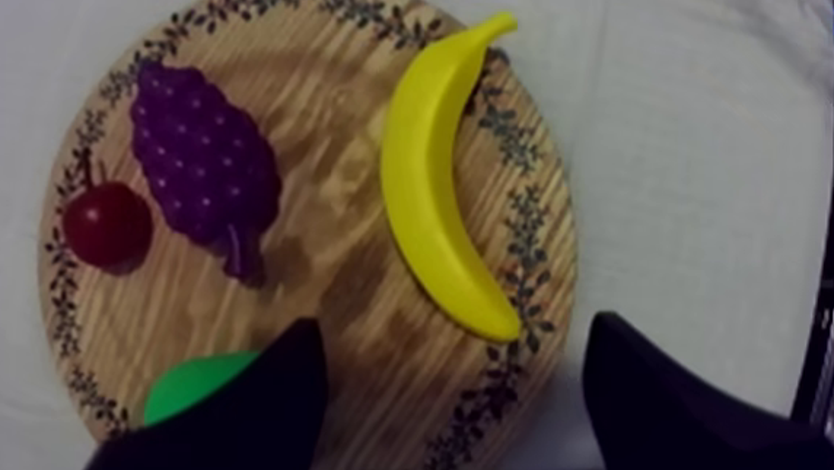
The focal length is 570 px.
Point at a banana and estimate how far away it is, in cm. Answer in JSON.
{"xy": [438, 172], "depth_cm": 26.8}
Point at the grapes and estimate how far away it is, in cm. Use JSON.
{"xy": [199, 158], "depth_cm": 25.6}
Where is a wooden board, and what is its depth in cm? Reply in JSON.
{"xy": [352, 349], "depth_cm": 29.3}
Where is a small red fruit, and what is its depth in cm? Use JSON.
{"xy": [102, 226], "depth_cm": 26.9}
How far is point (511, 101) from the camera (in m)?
0.295
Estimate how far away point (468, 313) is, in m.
0.257
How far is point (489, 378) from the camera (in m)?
0.280
